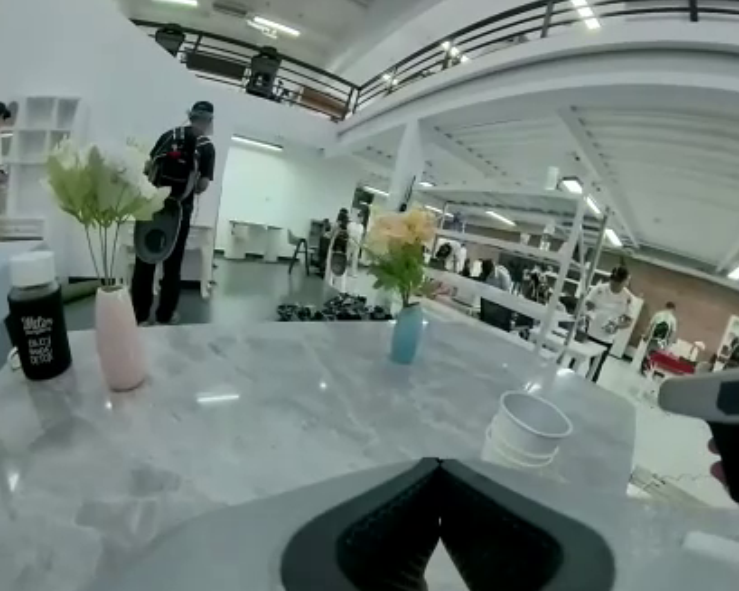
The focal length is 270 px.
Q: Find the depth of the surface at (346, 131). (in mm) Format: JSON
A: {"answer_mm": 4611}
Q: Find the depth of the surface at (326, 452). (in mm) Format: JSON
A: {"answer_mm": 280}
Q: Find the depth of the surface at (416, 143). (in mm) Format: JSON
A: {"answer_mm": 2993}
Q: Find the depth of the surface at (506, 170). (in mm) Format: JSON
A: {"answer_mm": 4098}
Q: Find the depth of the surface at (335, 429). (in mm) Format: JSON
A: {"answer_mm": 322}
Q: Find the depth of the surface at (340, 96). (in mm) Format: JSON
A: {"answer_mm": 4797}
